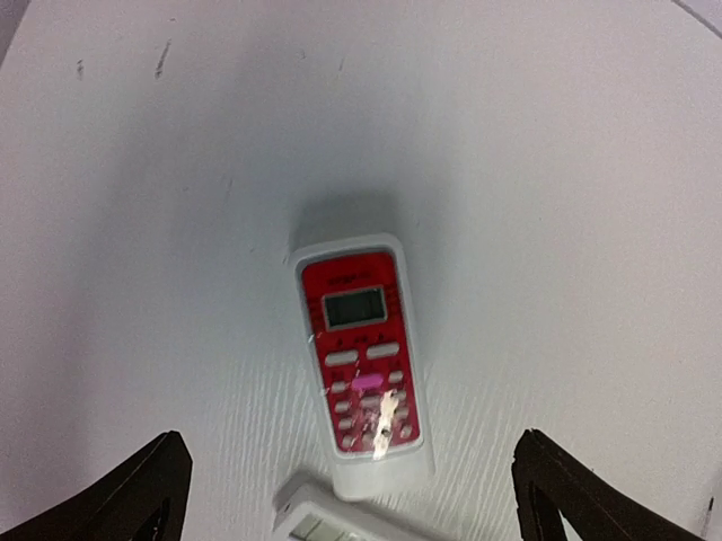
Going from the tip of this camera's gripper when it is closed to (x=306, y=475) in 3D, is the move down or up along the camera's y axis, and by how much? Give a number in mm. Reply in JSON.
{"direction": "down", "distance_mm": 64}

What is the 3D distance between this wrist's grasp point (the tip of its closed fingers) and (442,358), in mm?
108

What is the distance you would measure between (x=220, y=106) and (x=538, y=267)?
190mm

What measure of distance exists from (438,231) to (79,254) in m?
0.20

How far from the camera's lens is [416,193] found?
18.7 centimetres

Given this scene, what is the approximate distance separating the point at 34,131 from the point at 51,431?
0.649ft

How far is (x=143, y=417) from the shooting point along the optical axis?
0.19 m

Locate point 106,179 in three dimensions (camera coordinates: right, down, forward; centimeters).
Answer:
(-13.7, -4.7, 18.3)

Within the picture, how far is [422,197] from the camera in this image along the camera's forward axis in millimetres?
187

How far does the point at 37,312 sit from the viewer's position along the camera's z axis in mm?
183

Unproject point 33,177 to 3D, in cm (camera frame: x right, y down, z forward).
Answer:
(-20.0, -5.4, 18.1)

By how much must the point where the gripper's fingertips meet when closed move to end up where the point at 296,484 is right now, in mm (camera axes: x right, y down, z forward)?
(-30, 70, 97)

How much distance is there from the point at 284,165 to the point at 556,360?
182mm

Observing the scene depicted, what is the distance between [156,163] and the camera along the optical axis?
0.18 m

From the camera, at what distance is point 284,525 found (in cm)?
17.5

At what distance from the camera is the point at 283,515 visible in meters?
0.18

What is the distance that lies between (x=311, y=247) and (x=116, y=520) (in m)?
0.14

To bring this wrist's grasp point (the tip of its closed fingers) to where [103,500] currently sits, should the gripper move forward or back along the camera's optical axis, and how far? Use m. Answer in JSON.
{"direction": "back", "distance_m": 0.037}

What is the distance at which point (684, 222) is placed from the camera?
19.2cm

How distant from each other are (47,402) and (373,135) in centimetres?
26.0

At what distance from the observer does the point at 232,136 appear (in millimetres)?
184

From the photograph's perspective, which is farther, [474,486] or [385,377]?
[474,486]

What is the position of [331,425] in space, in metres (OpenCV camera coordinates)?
(-0.009, 0.077, 0.172)
